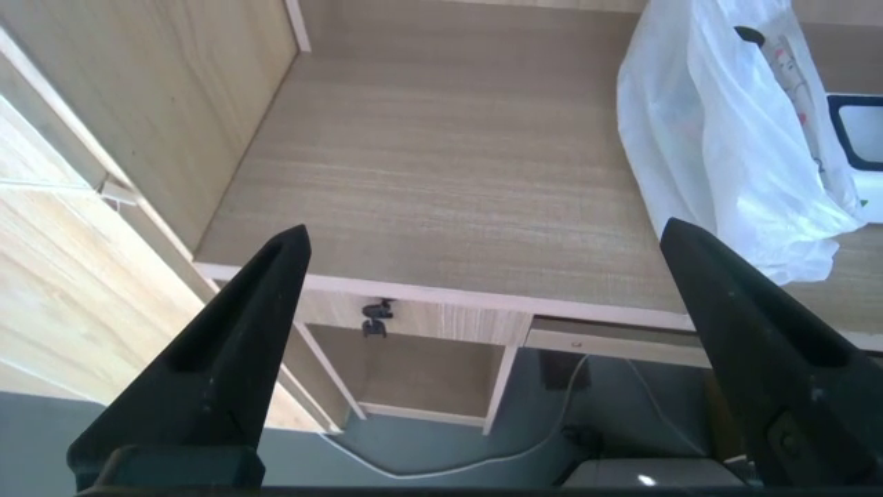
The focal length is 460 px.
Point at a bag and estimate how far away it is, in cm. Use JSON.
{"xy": [730, 124], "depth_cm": 32.5}
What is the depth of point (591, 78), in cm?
55.3
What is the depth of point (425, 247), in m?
0.414
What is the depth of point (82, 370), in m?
0.703
